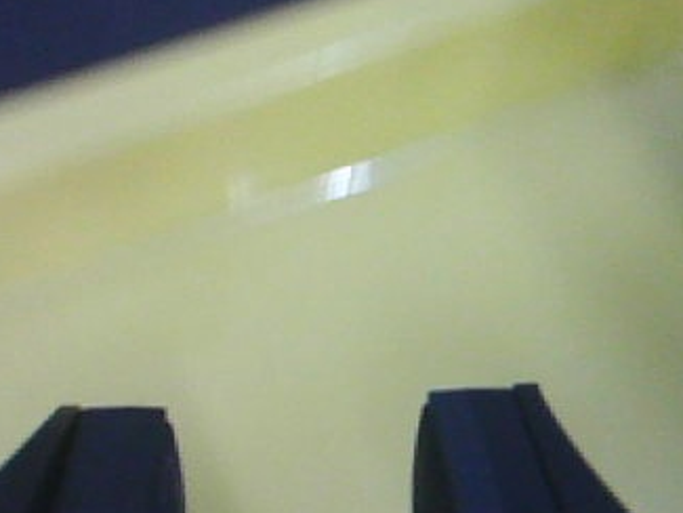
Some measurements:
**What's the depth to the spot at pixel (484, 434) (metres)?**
0.098 m from the camera.

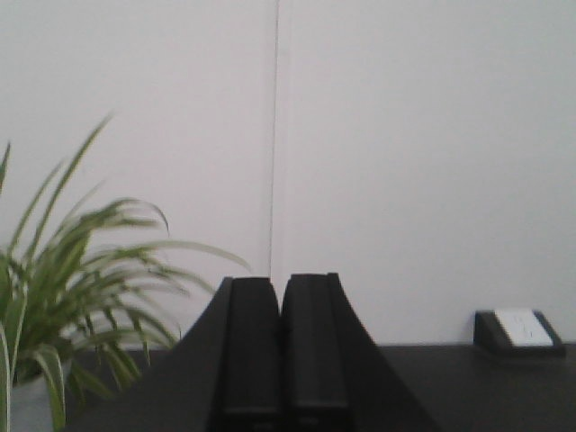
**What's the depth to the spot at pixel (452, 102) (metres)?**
0.924 m from the camera.

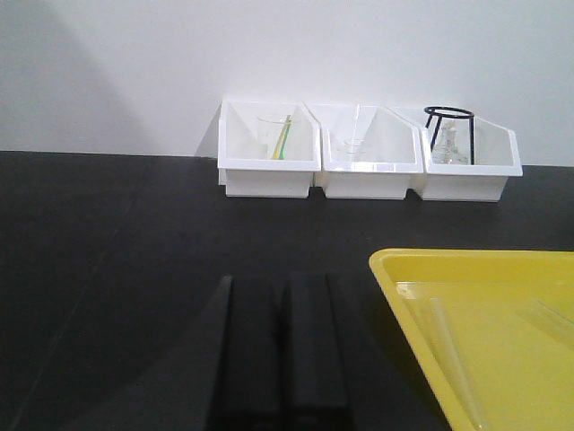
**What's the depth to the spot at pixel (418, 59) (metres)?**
0.832 m from the camera.

